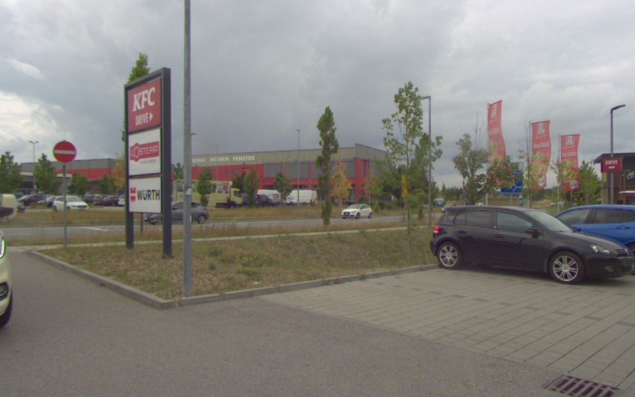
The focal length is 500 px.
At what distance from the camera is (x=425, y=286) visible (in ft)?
29.0

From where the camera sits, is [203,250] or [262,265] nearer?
[262,265]

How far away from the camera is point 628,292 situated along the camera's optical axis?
28.3 feet

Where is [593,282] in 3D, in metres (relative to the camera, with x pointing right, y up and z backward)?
(5.31, -1.55, -9.72)

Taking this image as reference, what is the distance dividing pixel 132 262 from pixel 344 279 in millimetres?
4794

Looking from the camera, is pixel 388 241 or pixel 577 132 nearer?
pixel 388 241

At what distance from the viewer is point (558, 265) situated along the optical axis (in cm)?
986

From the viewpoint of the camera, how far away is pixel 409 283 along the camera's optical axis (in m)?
9.11

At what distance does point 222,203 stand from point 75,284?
2008 inches

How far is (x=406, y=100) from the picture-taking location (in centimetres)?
1781

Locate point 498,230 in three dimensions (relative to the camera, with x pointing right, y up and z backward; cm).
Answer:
(388, -65, -1076)

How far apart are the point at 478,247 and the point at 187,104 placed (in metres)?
7.01

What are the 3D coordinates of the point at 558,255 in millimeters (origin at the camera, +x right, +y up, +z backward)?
(5011, -1147, -10471)

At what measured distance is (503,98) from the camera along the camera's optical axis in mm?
23701

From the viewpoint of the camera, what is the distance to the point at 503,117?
77.7 feet

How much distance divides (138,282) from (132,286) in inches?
37.9

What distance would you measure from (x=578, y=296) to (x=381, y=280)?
10.8 feet

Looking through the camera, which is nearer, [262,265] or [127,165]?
[262,265]

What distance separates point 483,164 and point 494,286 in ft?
45.3

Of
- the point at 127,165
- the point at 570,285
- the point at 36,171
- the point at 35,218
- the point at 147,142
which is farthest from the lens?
the point at 36,171

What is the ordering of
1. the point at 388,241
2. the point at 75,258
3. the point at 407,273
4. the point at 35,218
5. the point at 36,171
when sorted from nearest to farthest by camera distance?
the point at 407,273
the point at 75,258
the point at 388,241
the point at 35,218
the point at 36,171

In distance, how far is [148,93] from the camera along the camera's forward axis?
40.9 ft

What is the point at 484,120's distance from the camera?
71.5 ft
